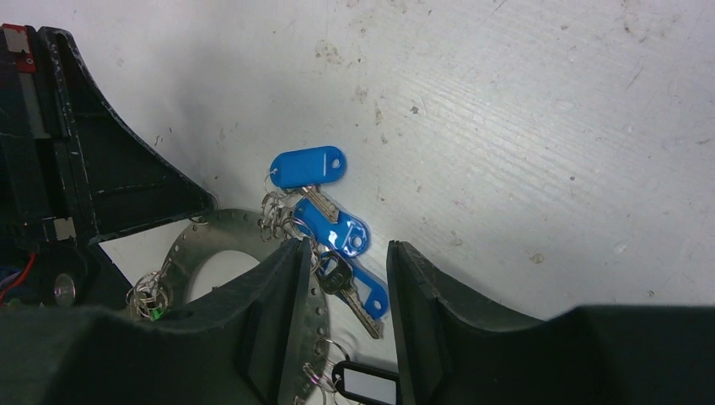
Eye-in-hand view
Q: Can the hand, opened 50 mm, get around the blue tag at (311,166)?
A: yes
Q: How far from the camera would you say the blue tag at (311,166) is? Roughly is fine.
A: Its depth is about 21 cm.
